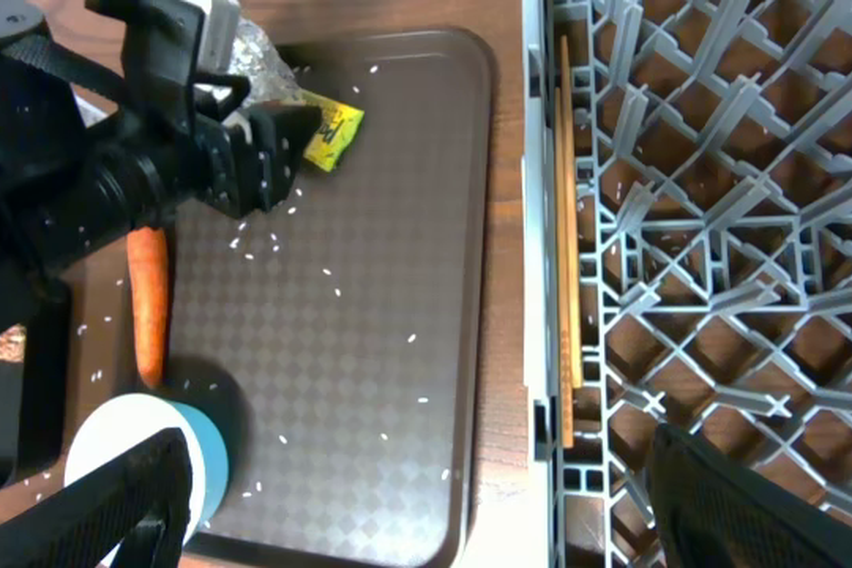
To line up with the orange carrot, the gripper must shift left.
Only counting the approach direction, the orange carrot is forward of the fingertip plane by 31.5 cm.
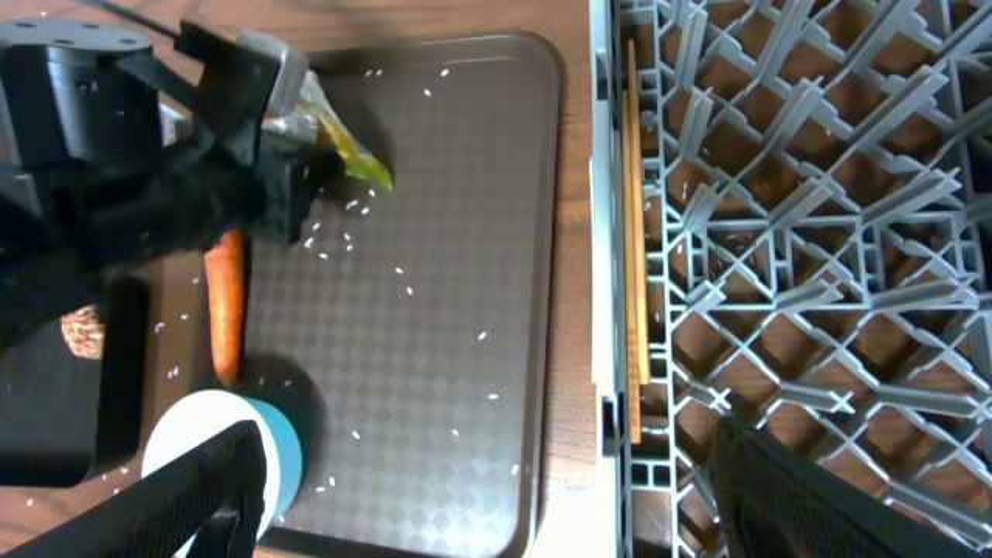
To line up with the light-blue cup, the gripper must shift left.
Only counting the approach direction, the orange carrot is forward of the fingertip plane by 31.4 cm.
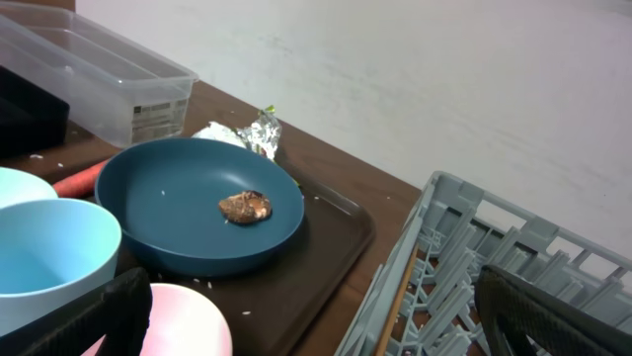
To line up with the light-blue cup seen at [60, 232], the gripper must shift left.
Only counting the approach direction, the light-blue cup seen at [60, 232] is forward of the fingertip plane by 10.5 cm.
